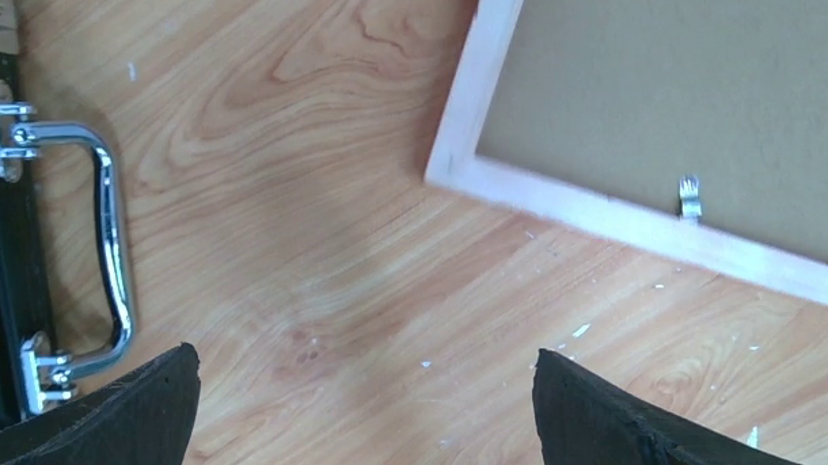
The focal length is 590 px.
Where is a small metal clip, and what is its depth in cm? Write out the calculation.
Pixel: (687, 185)
Endpoints: (688, 175), (692, 222)
Span in the image = √((692 − 688)² + (222 − 175)²) = 47 px
Actual span ≈ 2.0 cm
Distance from the camera = focal length × actual span / span in the image = 590 × 2.0 / 47 = 25.1 cm
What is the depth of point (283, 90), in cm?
23.7
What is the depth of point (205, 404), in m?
0.272
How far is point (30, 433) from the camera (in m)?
0.089
